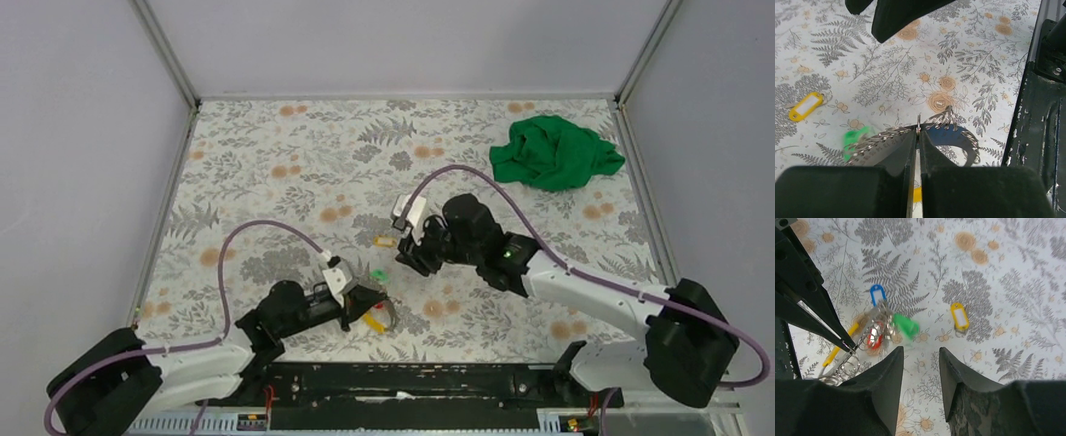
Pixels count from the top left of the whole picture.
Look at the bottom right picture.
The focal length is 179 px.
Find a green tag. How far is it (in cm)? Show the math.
Location: (906, 326)
Endpoints: (894, 314), (917, 334)
Span in the image = sqrt((917 - 894)^2 + (334 - 314)^2) = 30 px
Physical span: about 4.9 cm
Depth = focal length * physical span / span in the image = 179 * 4.9 / 30 = 29.2 cm
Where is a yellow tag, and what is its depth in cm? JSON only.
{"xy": [959, 316], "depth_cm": 29.7}
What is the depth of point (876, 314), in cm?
28.9
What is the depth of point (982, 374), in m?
0.285
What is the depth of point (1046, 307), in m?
0.315
